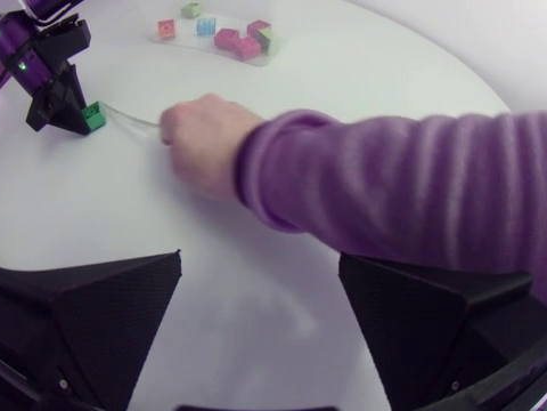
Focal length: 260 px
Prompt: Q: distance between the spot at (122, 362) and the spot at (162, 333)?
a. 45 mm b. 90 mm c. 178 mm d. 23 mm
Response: c

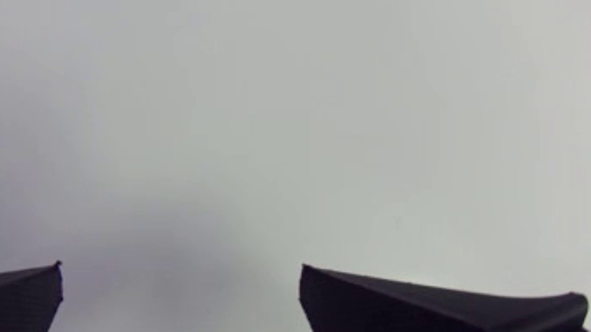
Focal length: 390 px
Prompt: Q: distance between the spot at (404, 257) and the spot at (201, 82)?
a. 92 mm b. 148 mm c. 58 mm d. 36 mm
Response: b

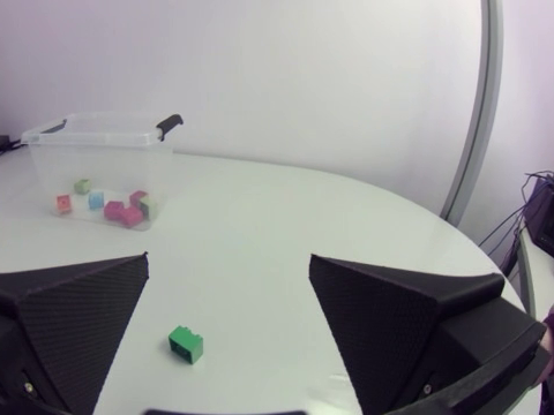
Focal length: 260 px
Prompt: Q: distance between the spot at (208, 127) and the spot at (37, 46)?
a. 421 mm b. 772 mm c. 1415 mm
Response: b

